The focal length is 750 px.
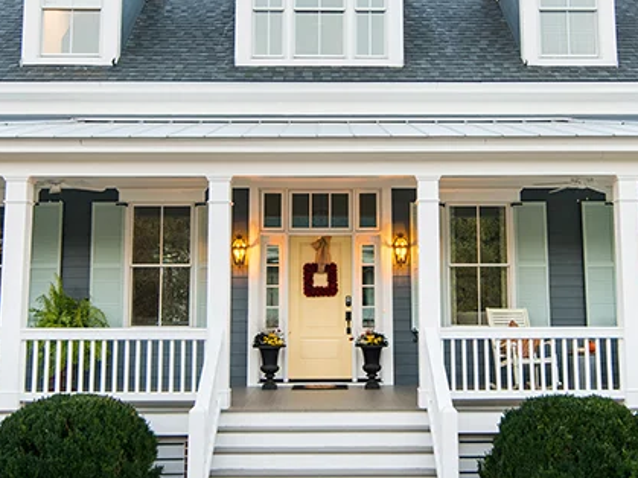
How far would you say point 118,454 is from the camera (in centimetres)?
646

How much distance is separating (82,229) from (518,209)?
6.01m

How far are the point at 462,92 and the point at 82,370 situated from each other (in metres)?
6.16

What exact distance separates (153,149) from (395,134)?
2558mm

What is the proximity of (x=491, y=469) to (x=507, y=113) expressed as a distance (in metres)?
5.36

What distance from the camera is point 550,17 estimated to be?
10.9 metres

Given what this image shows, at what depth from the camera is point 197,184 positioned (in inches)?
401

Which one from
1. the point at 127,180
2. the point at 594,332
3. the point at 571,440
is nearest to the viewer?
the point at 571,440

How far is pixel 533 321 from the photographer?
10.3 meters

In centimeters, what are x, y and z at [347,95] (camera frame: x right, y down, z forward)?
(41, -202, 1045)

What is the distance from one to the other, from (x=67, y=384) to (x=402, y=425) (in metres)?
3.47

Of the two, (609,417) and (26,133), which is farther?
(26,133)

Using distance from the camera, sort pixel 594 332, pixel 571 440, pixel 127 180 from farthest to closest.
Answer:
pixel 127 180, pixel 594 332, pixel 571 440

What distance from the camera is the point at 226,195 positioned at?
8.10m

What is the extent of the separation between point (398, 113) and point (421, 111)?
1.07 feet

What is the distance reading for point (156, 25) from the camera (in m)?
11.7

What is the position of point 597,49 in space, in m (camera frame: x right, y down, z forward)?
(4.04, -2.75, 10.74)

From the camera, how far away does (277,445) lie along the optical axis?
7.41 m

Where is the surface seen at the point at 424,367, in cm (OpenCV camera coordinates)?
(109, 133, 784)

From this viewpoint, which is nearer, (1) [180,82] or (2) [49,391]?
(2) [49,391]

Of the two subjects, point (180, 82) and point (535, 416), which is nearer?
point (535, 416)

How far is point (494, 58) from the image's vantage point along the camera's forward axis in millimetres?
10865

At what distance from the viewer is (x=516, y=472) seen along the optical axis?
6.50m
